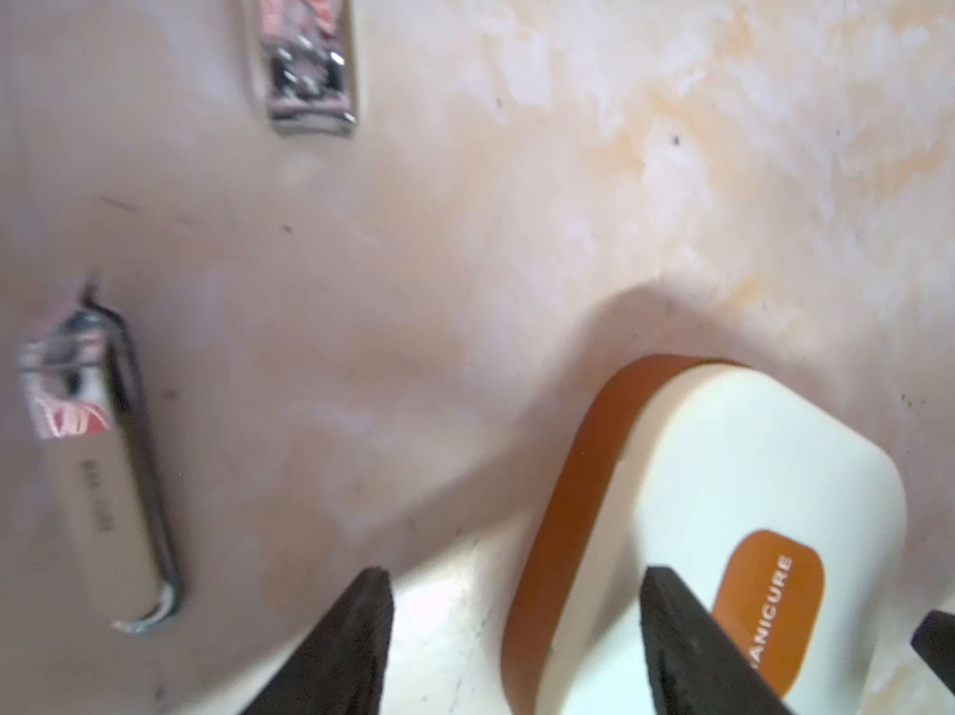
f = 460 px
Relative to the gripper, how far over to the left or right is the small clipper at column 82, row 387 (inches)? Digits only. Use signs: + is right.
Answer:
-3
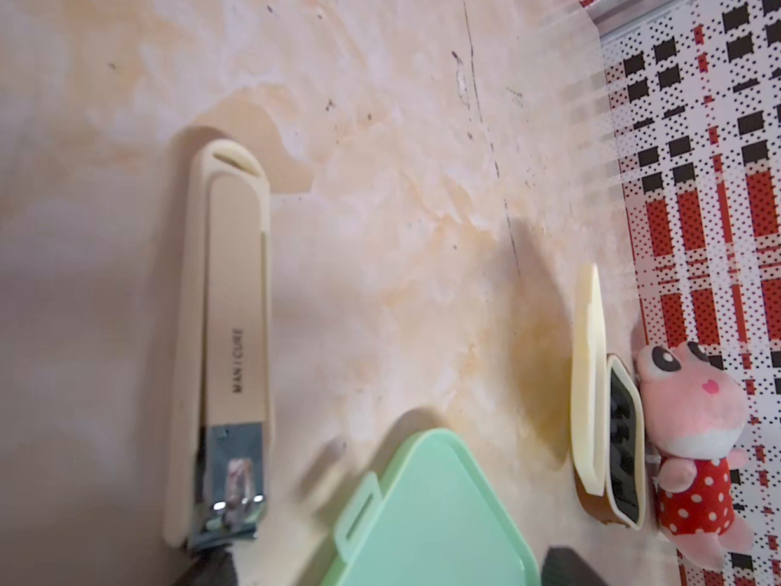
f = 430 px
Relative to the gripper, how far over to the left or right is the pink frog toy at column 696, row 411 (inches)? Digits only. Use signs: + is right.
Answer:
12
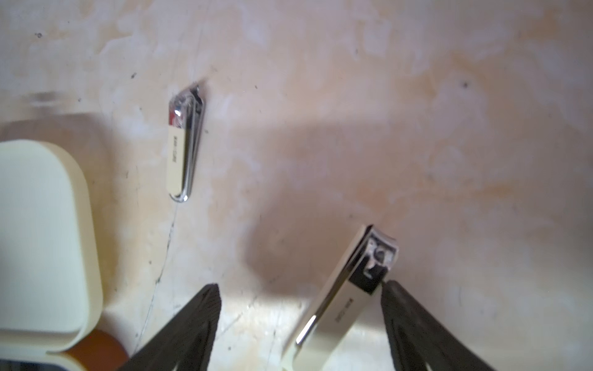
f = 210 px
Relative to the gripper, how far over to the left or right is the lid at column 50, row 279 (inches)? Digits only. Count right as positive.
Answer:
-6
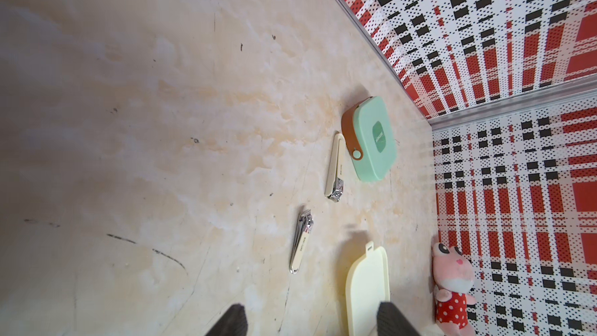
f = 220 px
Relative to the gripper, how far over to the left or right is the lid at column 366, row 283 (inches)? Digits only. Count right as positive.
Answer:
3
